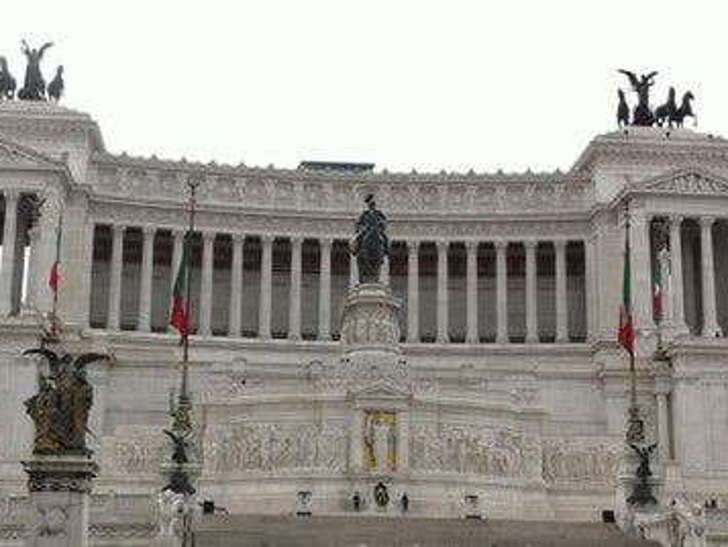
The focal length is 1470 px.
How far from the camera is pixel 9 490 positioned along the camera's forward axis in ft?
200

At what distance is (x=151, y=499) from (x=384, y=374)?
15084mm

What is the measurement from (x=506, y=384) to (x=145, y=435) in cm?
1875

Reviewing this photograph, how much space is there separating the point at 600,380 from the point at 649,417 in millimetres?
3535

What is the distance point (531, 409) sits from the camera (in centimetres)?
6540

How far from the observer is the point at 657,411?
75.4m

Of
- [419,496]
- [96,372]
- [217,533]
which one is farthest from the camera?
[96,372]

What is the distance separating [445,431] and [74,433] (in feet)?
102

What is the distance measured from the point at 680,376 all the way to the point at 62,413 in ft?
157

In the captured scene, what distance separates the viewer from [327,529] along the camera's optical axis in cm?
4904

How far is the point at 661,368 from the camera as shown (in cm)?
7598

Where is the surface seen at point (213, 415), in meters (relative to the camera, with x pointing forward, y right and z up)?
(63.51, -6.52, -6.13)

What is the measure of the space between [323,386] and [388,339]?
146 inches

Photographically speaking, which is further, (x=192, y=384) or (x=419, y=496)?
(x=192, y=384)

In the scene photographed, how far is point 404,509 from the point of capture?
57.7 metres

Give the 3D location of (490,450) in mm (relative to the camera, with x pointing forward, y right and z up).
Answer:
(62252, 5367, -7486)

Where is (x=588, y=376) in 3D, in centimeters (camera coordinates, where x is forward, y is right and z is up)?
(7806, 1194, -548)

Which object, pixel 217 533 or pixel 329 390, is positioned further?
pixel 329 390

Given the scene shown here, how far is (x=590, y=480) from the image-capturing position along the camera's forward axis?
211 ft

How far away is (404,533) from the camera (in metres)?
47.9

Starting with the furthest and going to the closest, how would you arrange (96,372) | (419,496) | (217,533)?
1. (96,372)
2. (419,496)
3. (217,533)

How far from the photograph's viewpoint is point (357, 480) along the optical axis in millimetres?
59002
